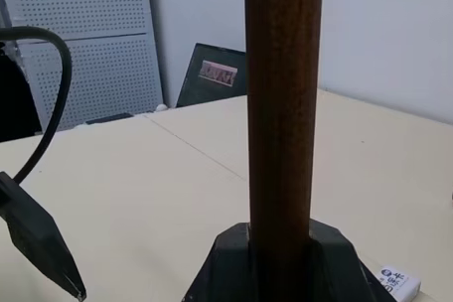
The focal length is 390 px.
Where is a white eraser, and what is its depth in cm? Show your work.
Location: (403, 287)
Opposite edges: (384, 266), (414, 296)
Size in the image = √((414 − 384)² + (296 − 266)²) = 42 px
Physical size ≈ 3.0 cm
Distance from the camera = focal length × physical size ÷ size in the image = 390 × 3.0 ÷ 42 = 27.9 cm
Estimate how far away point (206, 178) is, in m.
0.49
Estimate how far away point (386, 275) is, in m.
0.29
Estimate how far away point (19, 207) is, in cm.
17.8
